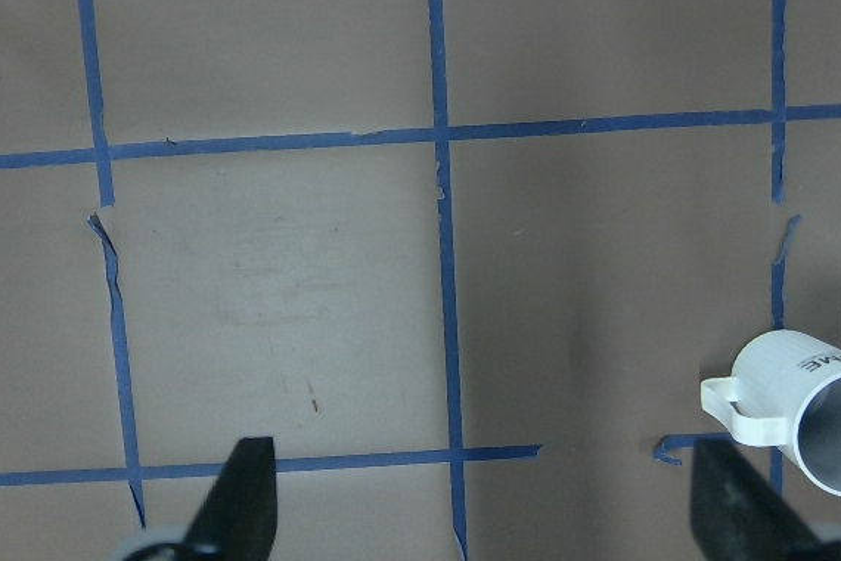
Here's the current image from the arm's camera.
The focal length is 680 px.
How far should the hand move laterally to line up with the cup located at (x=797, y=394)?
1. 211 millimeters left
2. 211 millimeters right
2. 211 millimeters right

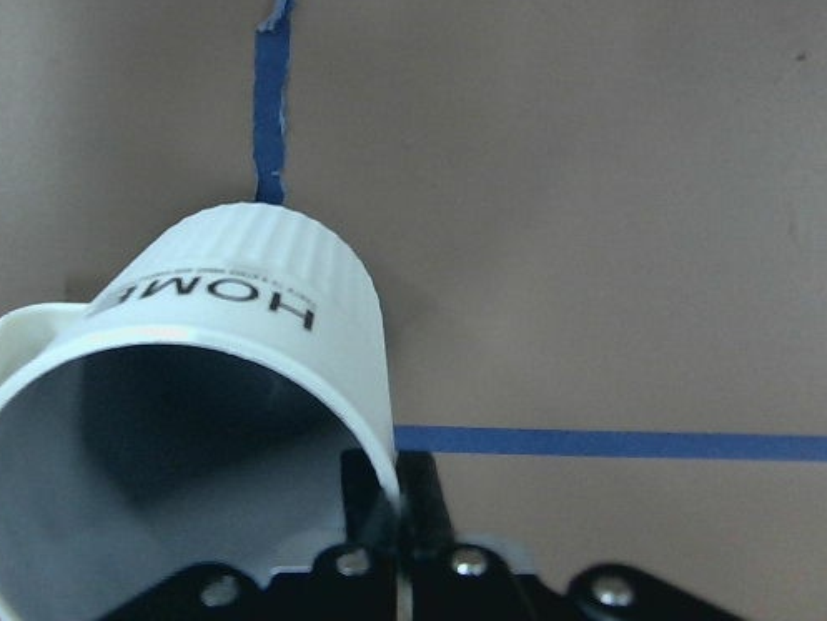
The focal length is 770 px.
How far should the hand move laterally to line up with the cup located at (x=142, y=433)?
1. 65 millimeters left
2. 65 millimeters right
1. 65 millimeters left

